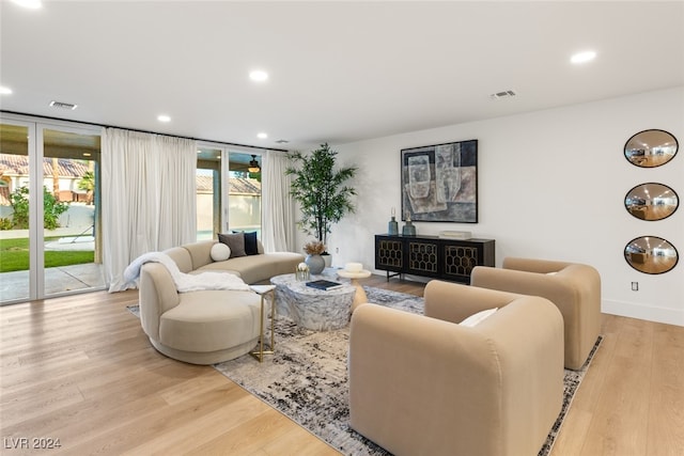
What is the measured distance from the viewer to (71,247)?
16.7 feet

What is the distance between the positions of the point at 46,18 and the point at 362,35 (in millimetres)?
2100

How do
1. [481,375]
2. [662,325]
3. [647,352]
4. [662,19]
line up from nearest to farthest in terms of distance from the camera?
[481,375]
[662,19]
[647,352]
[662,325]

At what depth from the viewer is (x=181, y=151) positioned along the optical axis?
574 cm

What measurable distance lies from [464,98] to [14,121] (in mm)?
5630

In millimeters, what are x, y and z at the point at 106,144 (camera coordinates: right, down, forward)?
(-3454, -1222, 4973)

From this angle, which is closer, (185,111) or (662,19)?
(662,19)

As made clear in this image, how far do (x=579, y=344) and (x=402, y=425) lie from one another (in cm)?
178

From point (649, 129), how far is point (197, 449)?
501 centimetres

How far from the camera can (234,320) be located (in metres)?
2.71

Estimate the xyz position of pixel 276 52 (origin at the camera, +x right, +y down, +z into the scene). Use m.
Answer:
(-0.52, -1.40, 2.71)

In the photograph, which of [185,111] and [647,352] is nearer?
[647,352]

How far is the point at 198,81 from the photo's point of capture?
3.31 meters

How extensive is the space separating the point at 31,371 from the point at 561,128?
584 centimetres

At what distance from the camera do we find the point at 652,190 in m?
3.67

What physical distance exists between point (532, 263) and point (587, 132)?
193cm

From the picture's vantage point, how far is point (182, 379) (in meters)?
2.48

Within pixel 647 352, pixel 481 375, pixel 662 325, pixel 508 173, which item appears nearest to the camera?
pixel 481 375

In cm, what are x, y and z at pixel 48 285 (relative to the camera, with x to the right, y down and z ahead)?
(-421, 83, 486)

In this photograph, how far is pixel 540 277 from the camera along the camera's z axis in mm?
2688

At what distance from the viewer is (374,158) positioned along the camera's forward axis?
612 centimetres

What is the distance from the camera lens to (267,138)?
598cm

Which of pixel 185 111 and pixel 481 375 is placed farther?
pixel 185 111
